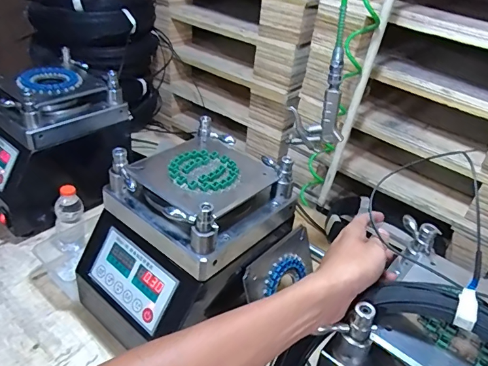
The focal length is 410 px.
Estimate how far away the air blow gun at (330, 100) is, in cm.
67.3
